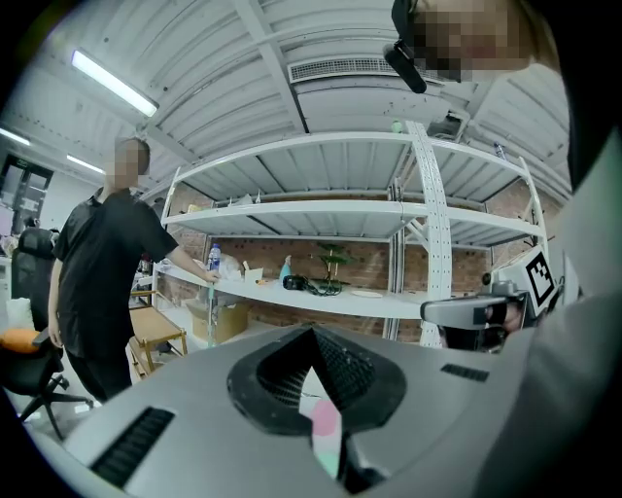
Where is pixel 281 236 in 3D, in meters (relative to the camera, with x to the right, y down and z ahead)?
(-0.248, -0.122, 1.304)

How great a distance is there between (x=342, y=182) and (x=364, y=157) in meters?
0.338

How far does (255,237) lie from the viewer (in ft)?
4.798

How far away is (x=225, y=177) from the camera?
3.660 feet

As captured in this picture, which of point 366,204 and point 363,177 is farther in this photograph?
point 363,177

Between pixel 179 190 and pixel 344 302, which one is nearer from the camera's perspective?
pixel 344 302

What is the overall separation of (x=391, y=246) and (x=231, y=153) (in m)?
2.334

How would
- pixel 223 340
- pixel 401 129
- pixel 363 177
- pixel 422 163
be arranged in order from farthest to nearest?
pixel 363 177, pixel 223 340, pixel 401 129, pixel 422 163

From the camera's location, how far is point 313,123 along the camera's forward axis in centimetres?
120.8

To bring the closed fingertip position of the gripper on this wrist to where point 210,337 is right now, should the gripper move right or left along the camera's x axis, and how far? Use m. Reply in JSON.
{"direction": "left", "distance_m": 0.557}

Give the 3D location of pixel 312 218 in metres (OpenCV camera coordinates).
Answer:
(0.021, -0.188, 0.848)

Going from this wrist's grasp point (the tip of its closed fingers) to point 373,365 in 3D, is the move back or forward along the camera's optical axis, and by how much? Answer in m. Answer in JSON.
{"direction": "back", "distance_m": 0.060}

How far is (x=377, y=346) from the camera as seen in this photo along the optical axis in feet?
0.231

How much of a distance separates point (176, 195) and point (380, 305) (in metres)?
3.420

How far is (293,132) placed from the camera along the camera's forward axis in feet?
4.739

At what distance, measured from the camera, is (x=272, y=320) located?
4.266ft

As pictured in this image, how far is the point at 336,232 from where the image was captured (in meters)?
1.138

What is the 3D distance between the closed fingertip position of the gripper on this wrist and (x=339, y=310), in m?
0.489

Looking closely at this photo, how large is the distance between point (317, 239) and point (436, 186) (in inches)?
37.39

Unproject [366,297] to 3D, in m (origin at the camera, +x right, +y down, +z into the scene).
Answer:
(0.270, 0.218, 0.643)

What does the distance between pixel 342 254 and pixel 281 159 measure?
2.856ft

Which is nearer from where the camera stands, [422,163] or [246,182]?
[422,163]

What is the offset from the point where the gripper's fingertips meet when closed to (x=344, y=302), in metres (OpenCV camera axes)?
(0.131, 0.153, 0.440)

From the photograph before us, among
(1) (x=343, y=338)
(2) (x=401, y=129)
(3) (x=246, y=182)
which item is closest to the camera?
(1) (x=343, y=338)

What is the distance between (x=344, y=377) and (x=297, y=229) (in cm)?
110.2

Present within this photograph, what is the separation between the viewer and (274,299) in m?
0.625

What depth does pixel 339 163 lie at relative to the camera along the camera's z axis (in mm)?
907
